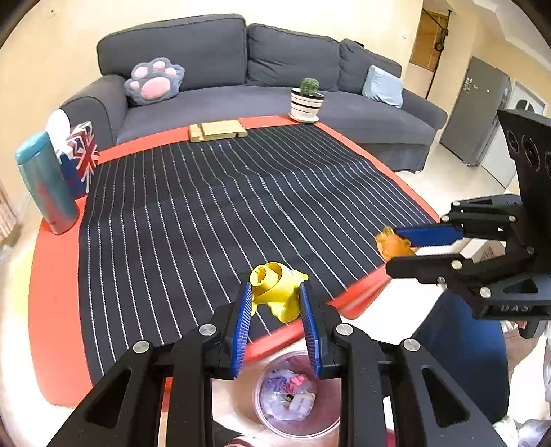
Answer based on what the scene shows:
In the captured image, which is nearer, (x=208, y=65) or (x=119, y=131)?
(x=119, y=131)

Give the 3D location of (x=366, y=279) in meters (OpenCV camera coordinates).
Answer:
(0.112, 0.068, 0.251)

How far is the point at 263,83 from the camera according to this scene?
3.528ft

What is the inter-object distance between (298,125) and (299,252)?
430mm

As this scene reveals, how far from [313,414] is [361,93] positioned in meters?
1.803

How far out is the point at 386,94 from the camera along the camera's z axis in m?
1.321

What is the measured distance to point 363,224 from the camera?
1.053ft

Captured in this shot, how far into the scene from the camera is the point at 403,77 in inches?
61.44

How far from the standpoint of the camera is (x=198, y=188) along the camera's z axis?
312mm

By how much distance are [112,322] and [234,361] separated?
0.197 metres

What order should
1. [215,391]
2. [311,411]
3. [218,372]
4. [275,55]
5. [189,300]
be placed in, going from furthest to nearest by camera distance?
[275,55], [215,391], [311,411], [189,300], [218,372]

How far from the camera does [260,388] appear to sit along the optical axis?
35.0cm

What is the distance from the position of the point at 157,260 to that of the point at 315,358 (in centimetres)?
22.5

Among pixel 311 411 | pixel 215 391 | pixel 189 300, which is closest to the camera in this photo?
pixel 189 300

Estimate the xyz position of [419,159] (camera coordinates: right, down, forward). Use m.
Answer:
(1.173, -0.534, 1.479)

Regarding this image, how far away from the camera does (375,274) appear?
0.844 feet

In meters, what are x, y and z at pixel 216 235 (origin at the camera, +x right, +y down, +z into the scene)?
(-0.073, 0.015, 0.271)

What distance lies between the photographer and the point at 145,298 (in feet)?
0.646

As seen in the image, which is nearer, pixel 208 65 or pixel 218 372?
pixel 218 372

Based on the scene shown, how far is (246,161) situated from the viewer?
40.1 centimetres

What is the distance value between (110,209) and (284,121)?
0.492 m

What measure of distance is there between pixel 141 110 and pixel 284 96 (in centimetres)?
64.2

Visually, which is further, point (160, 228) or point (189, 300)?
point (160, 228)
